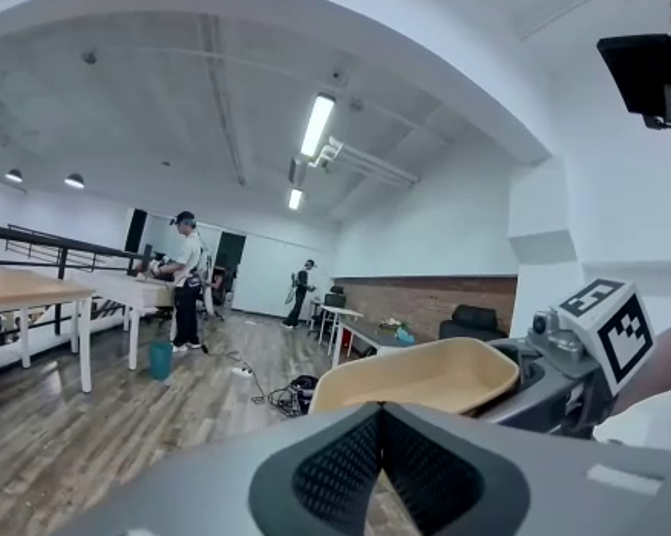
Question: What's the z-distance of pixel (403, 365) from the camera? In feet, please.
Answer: ~0.7 feet

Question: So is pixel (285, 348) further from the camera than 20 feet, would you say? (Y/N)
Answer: N

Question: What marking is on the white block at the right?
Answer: It has black-and-white square marker patterns on its faces.

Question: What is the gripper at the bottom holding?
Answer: The gripper at the bottom doesn't appear to be holding anything.

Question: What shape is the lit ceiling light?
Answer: Long and rectangular

